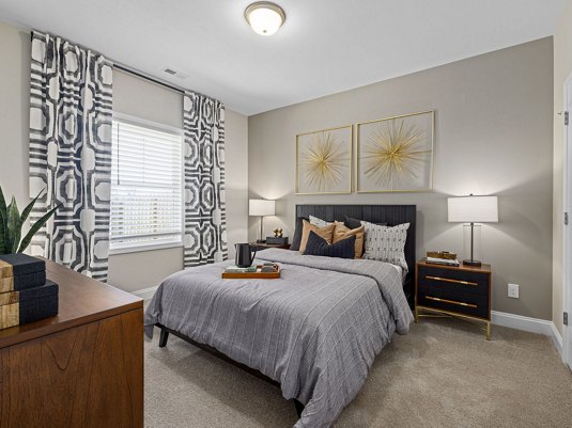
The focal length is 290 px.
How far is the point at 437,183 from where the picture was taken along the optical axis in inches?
124

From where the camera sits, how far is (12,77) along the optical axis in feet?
8.54

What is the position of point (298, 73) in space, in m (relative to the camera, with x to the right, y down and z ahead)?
(0.15, -1.65, 3.37)

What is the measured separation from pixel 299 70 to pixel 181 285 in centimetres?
263

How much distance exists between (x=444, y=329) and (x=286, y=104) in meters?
3.55

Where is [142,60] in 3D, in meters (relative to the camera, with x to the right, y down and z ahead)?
(-1.53, -1.65, 3.15)

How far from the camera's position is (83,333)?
0.85m

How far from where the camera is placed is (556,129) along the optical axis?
2428 millimetres

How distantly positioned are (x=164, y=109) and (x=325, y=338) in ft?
11.4

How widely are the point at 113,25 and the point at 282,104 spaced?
231cm

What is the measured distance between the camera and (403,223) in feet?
10.5

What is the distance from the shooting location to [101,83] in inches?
121

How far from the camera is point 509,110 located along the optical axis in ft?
8.95

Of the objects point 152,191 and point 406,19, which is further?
point 152,191

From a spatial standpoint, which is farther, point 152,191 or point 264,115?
point 264,115

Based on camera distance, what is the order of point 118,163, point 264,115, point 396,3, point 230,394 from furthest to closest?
point 264,115 → point 118,163 → point 396,3 → point 230,394

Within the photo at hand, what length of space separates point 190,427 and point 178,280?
0.97 metres

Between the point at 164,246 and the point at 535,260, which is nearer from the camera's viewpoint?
the point at 535,260

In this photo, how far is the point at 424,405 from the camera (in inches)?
66.7

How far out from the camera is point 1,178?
8.33ft

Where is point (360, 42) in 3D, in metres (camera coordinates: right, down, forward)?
(0.71, -1.63, 2.72)

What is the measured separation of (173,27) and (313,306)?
2619 millimetres

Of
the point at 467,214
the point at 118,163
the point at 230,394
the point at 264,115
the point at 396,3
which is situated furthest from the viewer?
the point at 264,115
